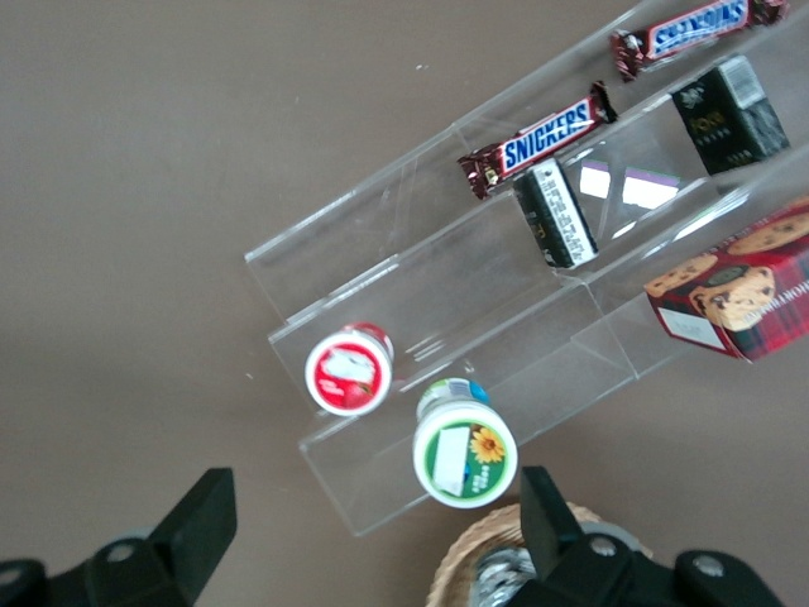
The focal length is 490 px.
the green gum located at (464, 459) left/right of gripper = Right.
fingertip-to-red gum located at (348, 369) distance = 6 inches.
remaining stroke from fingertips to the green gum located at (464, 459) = 4 inches.
